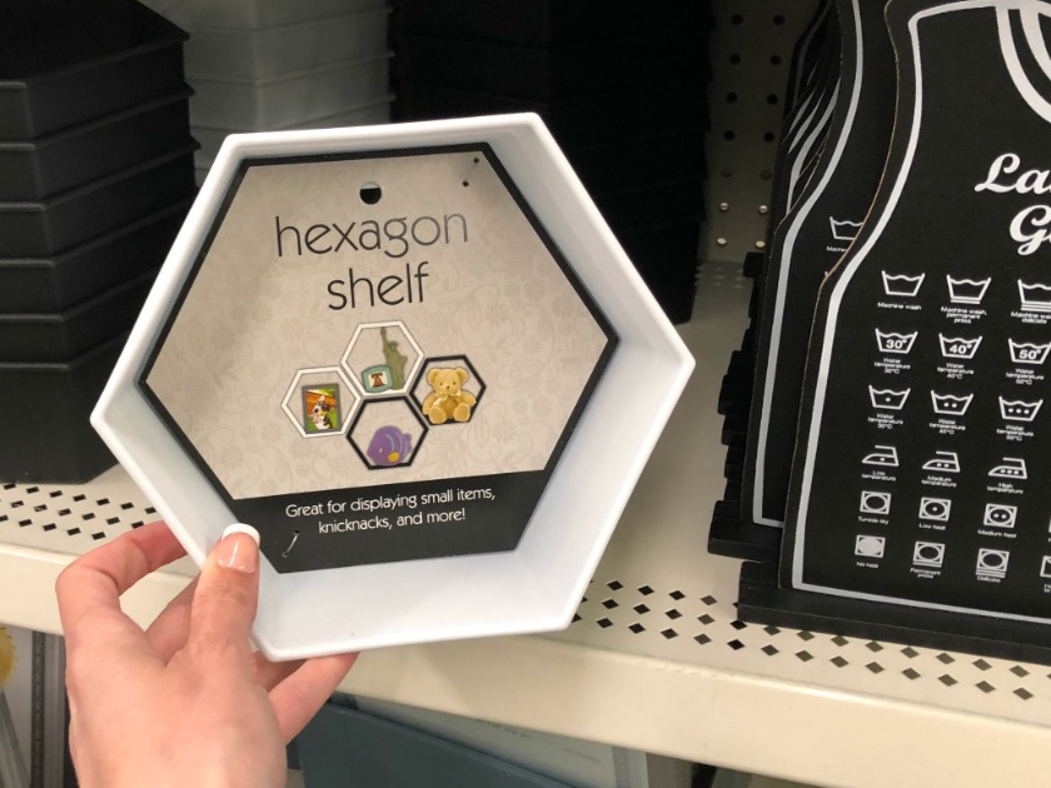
From the image, the width of the white hexagon shelf near (413, 389) is estimated at 7.5 inches.
From the lens, the white hexagon shelf near (413, 389) is about 22.2 inches away.
